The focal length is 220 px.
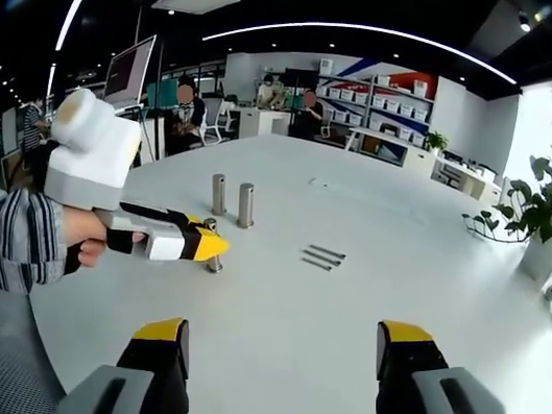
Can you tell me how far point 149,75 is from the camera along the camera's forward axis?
1431 millimetres

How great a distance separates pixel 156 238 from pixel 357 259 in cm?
25.1

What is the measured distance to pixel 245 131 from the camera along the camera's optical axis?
11.335ft

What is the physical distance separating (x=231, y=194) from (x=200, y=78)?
236.27 inches

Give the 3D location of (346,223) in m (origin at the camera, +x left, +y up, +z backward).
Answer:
(-0.124, -0.028, -0.370)

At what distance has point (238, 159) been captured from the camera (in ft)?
2.147

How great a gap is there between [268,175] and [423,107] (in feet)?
17.293

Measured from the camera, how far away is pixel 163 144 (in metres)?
1.966

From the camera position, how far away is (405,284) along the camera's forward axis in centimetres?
24.3

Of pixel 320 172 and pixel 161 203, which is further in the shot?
pixel 320 172

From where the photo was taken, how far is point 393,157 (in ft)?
14.244

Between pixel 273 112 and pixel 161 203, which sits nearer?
pixel 161 203

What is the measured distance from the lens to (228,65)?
5236 millimetres

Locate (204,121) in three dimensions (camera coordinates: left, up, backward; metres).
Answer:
(0.815, 0.996, -2.296)

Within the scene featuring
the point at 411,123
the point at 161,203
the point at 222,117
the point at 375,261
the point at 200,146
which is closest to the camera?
the point at 375,261

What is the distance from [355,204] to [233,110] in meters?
3.629

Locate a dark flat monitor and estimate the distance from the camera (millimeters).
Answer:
(134, 70), 507 millimeters

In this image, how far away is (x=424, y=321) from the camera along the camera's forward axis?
186mm
